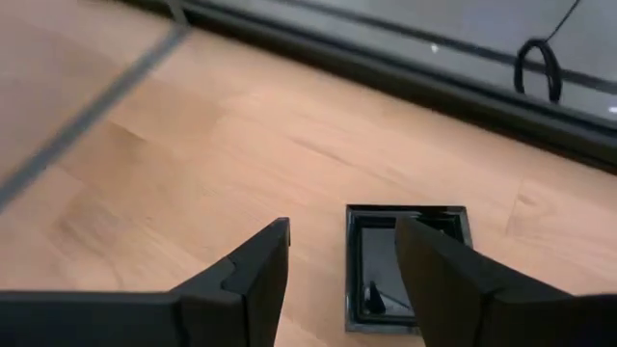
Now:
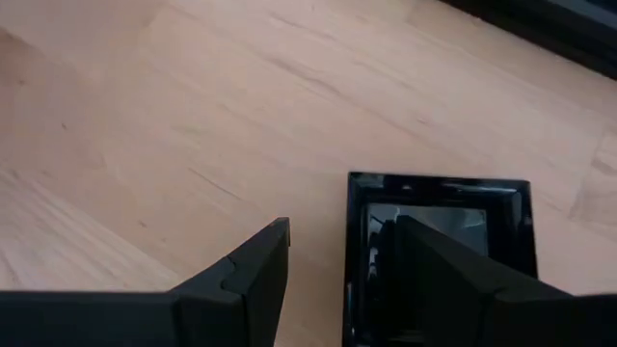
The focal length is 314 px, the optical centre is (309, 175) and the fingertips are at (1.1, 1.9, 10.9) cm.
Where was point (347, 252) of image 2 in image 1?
[347, 262]
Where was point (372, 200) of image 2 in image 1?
[364, 225]
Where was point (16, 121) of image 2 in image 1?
[133, 186]
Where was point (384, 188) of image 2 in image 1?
[371, 216]
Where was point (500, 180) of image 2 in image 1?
[447, 206]
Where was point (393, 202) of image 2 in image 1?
[379, 227]
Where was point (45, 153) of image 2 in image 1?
[149, 205]
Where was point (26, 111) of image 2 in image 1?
[139, 179]
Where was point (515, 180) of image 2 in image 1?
[456, 206]
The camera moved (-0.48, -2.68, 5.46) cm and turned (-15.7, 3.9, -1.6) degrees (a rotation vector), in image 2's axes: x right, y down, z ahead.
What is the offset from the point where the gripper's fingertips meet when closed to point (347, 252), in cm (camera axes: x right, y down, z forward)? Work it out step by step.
In image 1: (347, 262)
Lens distortion: small
Corrected for the turn = (347, 262) rotated by (15.7, -3.9, 1.6) degrees = (323, 174)
Shift in y = 174 − 252 = -78 px
Pixels from centre = 174 − 175 = -1 px
Depth = (focal length × move down − pixels from centre × move ahead) ÷ shift = (314 × (-2.68) − (-1) × 5.46) ÷ (-78) = (-841.52 − (-5.46)) ÷ (-78) = -836.06 ÷ (-78) = 10.7 cm
Right of the camera = (x − centre x) × depth ÷ focal length = (347 − 309) × 10.7 ÷ 314 = 1.3 cm
Down from the camera = (y − centre y) × depth ÷ focal length = (252 − 175) × 10.7 ÷ 314 = 2.6 cm
Offset = (right, down, depth) − fingertips = (1.3, 2.6, 10.7) − (1.1, 1.9, 10.9) = (0.2, 0.7, -0.2) cm
Between the fingers? yes
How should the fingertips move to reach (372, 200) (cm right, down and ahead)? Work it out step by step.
In image 1: (364, 225)
Lens distortion: small
Corrected for the turn = (364, 225) rotated by (15.7, -3.9, 1.6) degrees = (342, 139)
Shift in y = 139 − 200 = -61 px
Pixels from centre = 139 − 175 = -36 px
Depth = (focal length × move down − pixels from centre × move ahead) ÷ shift = (314 × (-2.68) − (-36) × 5.46) ÷ (-61) = (-841.52 − (-196.56)) ÷ (-61) = -644.96 ÷ (-61) = 10.6 cm
Right of the camera = (x − centre x) × depth ÷ focal length = (372 − 309) × 10.6 ÷ 314 = 2.1 cm
Down from the camera = (y − centre y) × depth ÷ focal length = (200 − 175) × 10.6 ÷ 314 = 0.8 cm
Offset = (right, down, depth) − fingertips = (2.1, 0.8, 10.6) − (1.1, 1.9, 10.9) = (1.0, -1.1, -0.3) cm
Between the fingers? maybe
